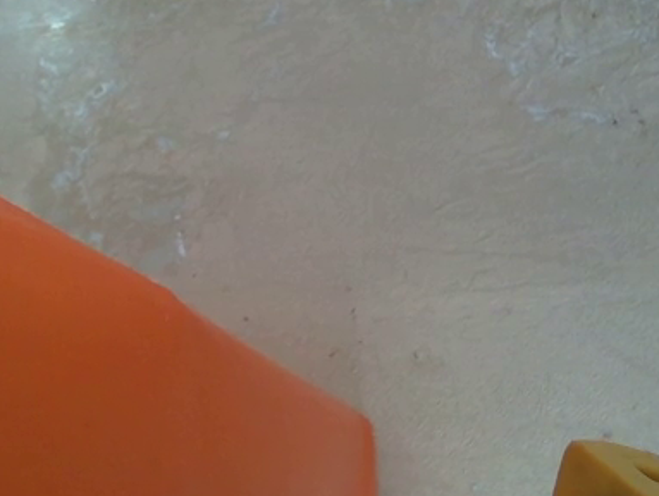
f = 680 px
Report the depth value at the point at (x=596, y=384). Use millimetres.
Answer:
216 millimeters
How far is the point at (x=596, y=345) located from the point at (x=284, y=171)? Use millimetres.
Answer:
120 millimeters
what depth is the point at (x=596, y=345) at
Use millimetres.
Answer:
218 millimeters
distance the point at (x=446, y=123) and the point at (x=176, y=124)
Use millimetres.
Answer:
106 millimeters
